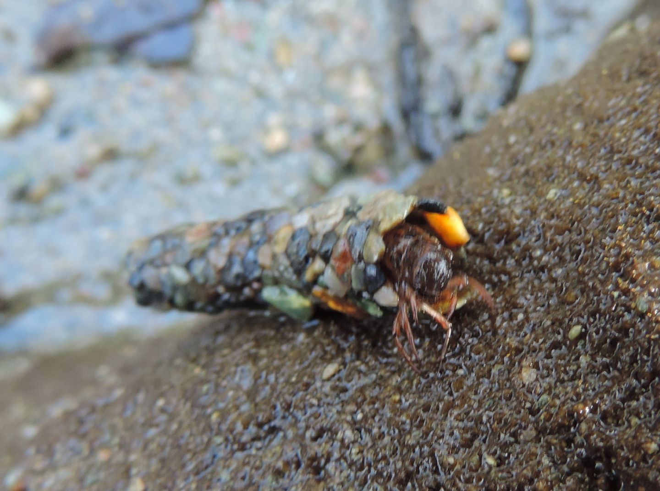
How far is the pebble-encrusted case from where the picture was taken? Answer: ~1.1 inches.
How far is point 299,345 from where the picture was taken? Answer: ~1.1 inches.
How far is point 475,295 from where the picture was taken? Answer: ~1.0 inches.
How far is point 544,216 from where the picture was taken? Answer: ~1.0 inches.
